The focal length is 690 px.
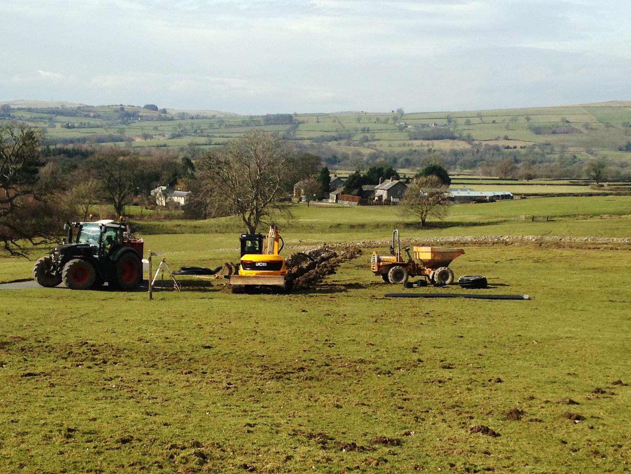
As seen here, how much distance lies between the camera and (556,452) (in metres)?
11.0

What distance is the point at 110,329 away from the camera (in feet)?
63.6

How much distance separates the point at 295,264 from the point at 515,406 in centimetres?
2341

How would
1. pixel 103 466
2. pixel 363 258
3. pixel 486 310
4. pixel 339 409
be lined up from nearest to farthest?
1. pixel 103 466
2. pixel 339 409
3. pixel 486 310
4. pixel 363 258

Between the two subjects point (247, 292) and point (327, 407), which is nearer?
point (327, 407)

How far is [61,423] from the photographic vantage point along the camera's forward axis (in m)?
11.0

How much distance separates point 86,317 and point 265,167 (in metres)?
39.3

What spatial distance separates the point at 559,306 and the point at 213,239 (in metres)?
43.8

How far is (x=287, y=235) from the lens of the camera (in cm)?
6851

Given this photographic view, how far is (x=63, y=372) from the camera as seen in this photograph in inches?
570

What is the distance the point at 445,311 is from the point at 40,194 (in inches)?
1563

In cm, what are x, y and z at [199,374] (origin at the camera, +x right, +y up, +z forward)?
(-255, -302, 1516)

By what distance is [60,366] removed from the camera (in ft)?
49.2

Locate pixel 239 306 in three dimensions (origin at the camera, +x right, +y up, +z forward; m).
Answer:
(-2.69, -2.45, 24.32)

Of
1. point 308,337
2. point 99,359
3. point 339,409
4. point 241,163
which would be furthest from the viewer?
point 241,163

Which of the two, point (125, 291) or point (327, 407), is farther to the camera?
point (125, 291)

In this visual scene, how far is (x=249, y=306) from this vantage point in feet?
80.6

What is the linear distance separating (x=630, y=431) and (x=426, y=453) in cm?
387

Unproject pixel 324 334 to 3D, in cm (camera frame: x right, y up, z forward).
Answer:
(25, -280, 1978)

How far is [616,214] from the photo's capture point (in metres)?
80.0

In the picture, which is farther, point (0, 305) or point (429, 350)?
point (0, 305)

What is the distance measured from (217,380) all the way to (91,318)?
26.1 ft

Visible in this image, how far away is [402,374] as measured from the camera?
1575 cm
